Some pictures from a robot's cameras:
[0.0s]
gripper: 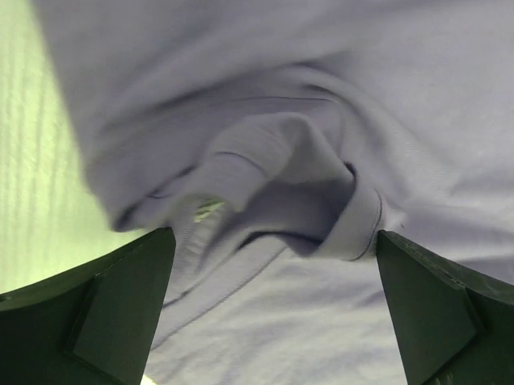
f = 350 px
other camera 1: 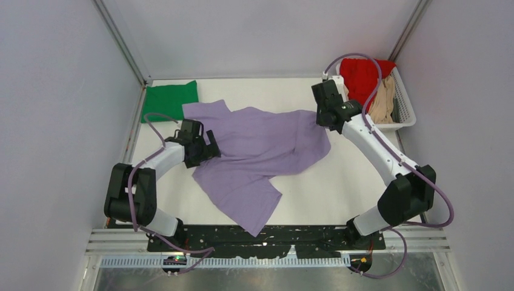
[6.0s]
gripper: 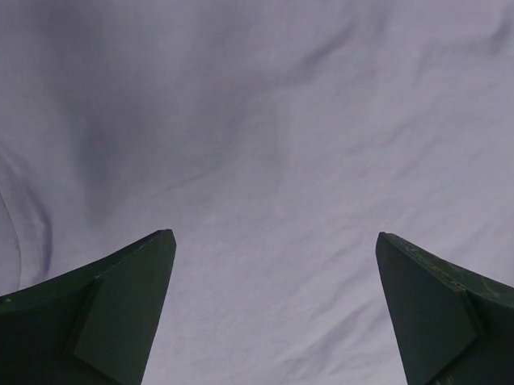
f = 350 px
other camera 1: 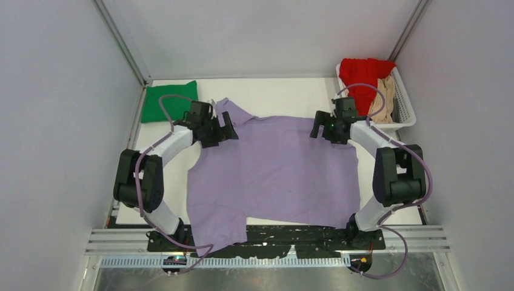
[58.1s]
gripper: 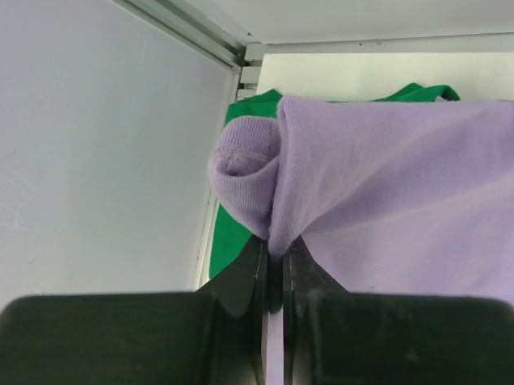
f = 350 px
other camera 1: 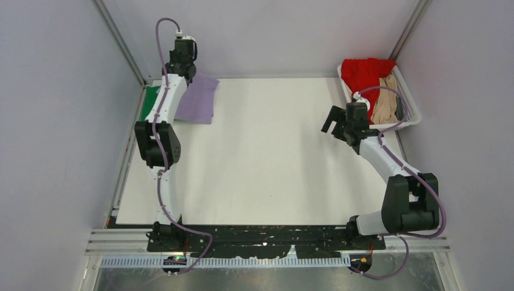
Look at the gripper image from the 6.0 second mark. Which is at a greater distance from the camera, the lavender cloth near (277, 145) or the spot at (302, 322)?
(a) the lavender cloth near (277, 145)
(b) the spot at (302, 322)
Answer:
b
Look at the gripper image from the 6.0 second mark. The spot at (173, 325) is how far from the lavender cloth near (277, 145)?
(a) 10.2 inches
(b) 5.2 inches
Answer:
b
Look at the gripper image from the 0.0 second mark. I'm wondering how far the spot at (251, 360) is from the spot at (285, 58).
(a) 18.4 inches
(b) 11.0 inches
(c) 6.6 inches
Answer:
c
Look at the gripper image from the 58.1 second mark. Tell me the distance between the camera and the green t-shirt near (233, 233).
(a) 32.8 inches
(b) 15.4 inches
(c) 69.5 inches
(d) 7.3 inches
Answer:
b
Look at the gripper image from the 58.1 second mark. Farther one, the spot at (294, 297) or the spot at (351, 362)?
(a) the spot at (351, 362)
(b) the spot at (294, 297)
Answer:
b
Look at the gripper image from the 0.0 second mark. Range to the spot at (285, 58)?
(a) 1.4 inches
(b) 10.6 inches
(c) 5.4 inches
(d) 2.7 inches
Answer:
c
